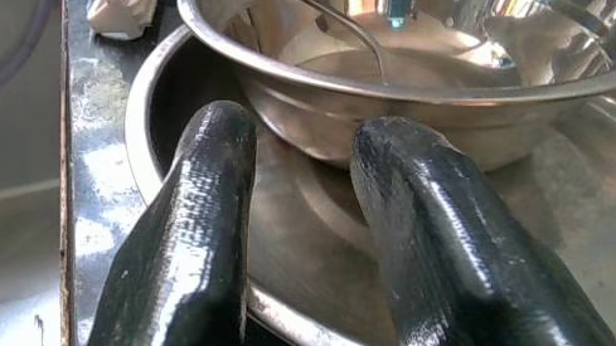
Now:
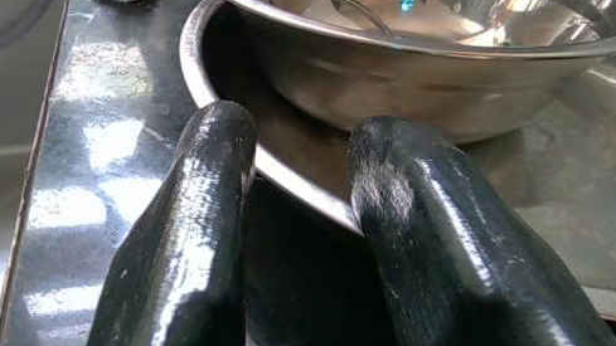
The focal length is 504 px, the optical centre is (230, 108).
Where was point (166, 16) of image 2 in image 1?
hidden
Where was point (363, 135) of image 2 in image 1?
on the gripper
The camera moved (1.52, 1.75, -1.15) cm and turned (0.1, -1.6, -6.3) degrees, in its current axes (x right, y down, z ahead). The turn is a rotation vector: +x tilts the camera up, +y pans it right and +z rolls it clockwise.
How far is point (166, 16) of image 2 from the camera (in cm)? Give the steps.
Match in image 1: hidden, so can't triangulate
Depth by eye ≈ 25.9 cm
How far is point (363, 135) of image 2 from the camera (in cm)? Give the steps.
Match in image 1: it moves with the camera, so can't triangulate
Depth by eye ≈ 9.3 cm
